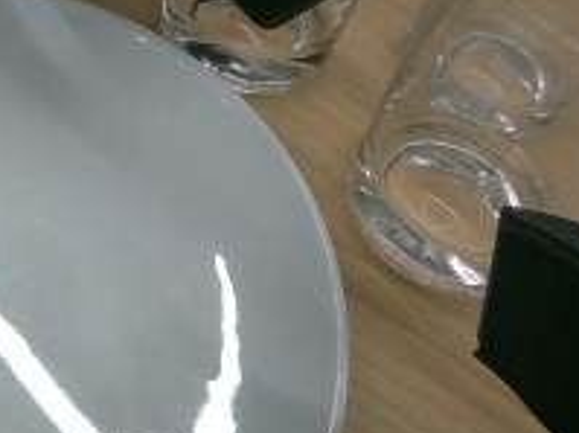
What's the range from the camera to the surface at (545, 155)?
About 15.0 cm
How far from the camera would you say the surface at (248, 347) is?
About 15.2 cm
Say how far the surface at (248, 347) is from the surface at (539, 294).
About 7.7 cm
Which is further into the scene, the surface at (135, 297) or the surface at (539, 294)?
The surface at (135, 297)
